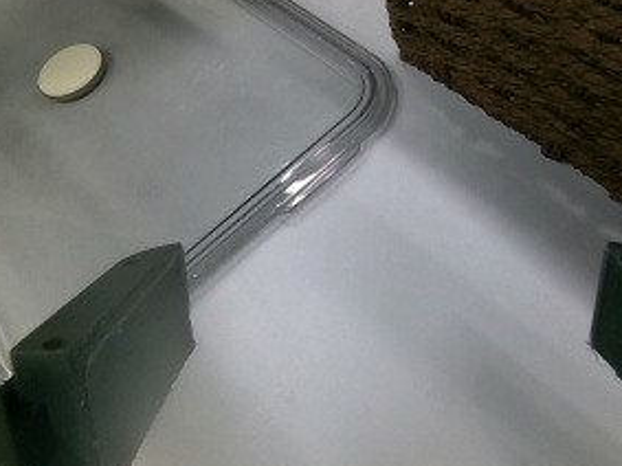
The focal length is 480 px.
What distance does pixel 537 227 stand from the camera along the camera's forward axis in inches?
6.17

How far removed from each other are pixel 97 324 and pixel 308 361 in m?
0.101

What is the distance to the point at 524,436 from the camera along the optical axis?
0.431 feet

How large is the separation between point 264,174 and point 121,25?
14.2 cm

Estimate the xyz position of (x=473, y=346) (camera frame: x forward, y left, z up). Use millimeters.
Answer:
(146, -51, -35)

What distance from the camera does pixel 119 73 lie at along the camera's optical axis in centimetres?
25.0

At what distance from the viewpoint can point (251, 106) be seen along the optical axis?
21.6cm

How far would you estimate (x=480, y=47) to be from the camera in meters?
0.160

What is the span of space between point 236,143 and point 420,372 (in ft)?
0.399

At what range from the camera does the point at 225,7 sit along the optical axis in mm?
252

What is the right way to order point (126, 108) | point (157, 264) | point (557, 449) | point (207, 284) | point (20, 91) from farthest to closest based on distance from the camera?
point (20, 91)
point (126, 108)
point (207, 284)
point (557, 449)
point (157, 264)

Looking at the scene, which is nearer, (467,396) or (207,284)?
(467,396)

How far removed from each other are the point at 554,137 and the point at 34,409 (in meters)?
0.158

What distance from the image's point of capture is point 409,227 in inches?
6.68

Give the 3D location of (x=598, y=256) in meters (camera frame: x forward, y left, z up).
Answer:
(0.147, -0.093, -0.007)

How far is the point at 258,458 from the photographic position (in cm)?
14.9

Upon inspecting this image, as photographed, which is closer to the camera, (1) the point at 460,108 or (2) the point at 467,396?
(2) the point at 467,396
